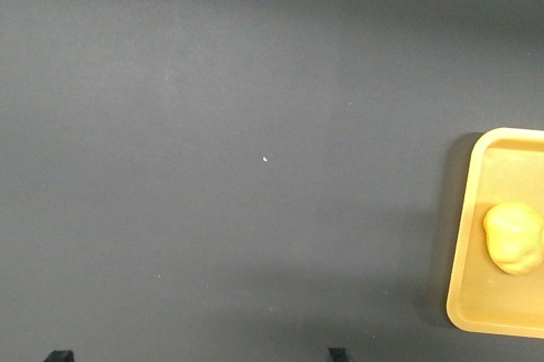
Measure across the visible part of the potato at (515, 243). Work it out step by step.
Actual size ≈ 9.4 cm
Edge pixels: (515, 201), (515, 274)
Apparent size = 274 - 201 = 73 px
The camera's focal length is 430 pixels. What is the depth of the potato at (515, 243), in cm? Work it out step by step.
Depth = focal length × actual size / apparent size = 430 × 9.4 / 73 = 55.4 cm
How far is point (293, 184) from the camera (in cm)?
56.6
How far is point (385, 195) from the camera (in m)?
0.563
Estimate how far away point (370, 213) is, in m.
0.567
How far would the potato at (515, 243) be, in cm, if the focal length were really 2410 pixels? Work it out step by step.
Depth = focal length × actual size / apparent size = 2410 × 9.4 / 73 = 310.3 cm
